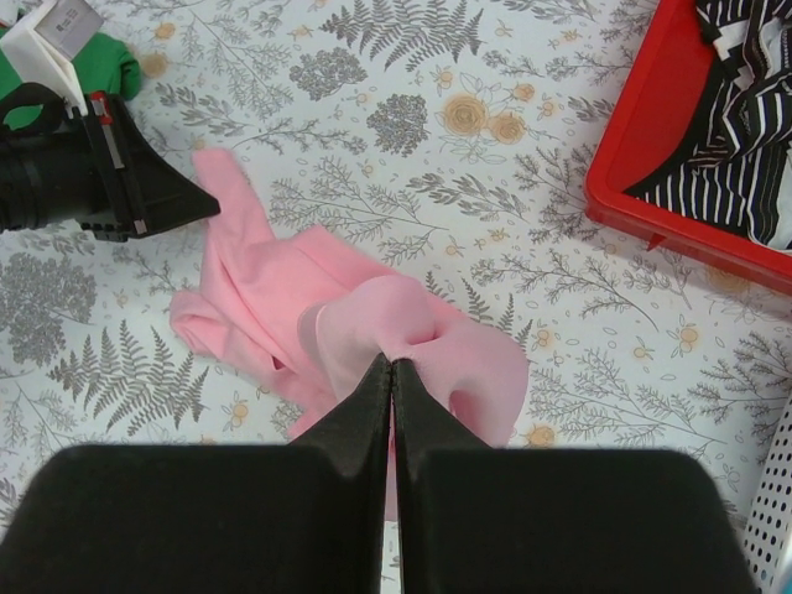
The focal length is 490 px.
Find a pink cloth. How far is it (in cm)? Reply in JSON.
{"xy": [276, 285], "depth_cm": 41.0}
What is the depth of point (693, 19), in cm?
42.7
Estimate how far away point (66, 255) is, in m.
0.465
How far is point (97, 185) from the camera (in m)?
0.324
